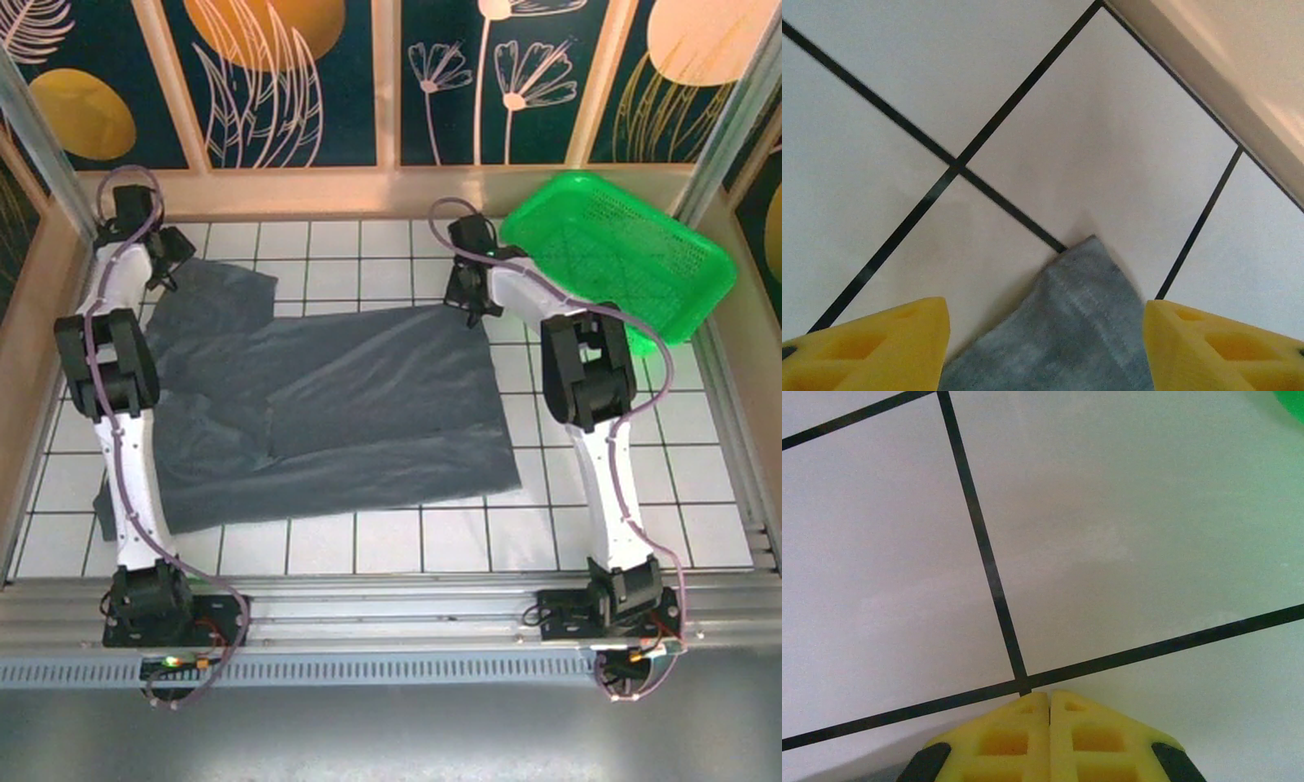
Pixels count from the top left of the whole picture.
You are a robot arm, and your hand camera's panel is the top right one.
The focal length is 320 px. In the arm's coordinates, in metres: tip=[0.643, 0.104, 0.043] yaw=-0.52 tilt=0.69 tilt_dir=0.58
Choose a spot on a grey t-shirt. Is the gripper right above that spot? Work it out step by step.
Grey t-shirt: pixel (1068, 327)
Spot straight below the gripper: (1019, 299)
Gap right in the picture ≈ 0.019 m
Gap up in the picture ≈ -0.011 m
Picture right, in the arm's axes = (cos(yaw), sin(yaw)) = (cos(-0.52), sin(-0.52)) = (0.868, -0.497)
Picture up, in the arm's axes = (-sin(yaw), cos(yaw)) = (0.497, 0.868)
Move = gap right × picture right + gap up × picture up = 0.019 × (0.868, -0.497) + (-0.011) × (0.497, 0.868) = (0.011, -0.019) m
New position = tip + move = (0.643, 0.104) + (0.011, -0.019) = (0.654, 0.085) m
Distance to move = √(0.011² + (-0.019)²) = 0.022 m
Lined up (within 0.02 m)? 0.022 ≥ 0.02, so no
